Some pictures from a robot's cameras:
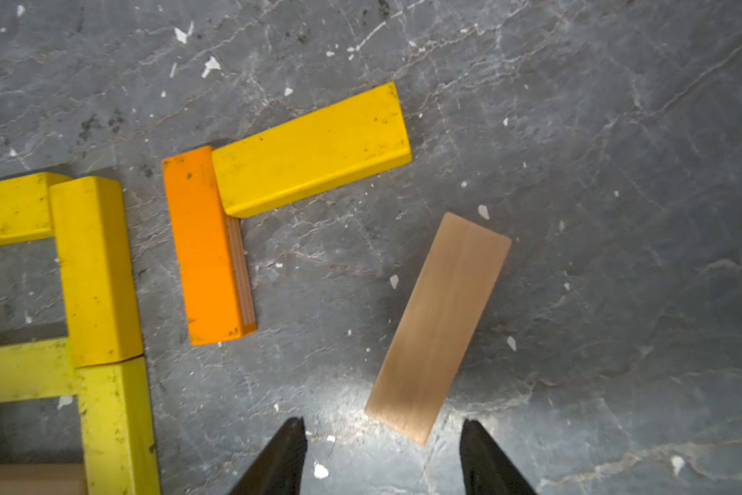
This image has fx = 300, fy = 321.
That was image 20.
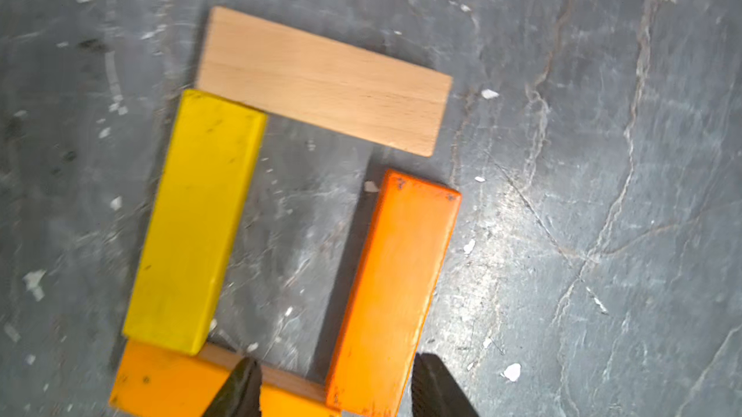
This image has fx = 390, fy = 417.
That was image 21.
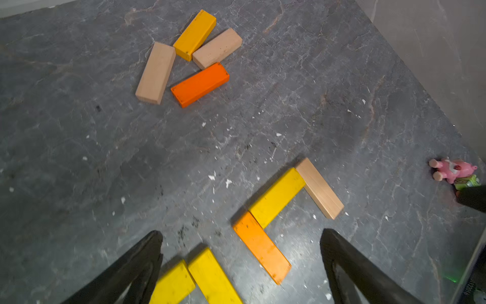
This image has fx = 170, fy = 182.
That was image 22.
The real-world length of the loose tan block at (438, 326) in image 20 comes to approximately 3in.
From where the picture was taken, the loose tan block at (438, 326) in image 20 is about 5in away.
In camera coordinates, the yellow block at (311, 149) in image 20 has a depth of 5in.
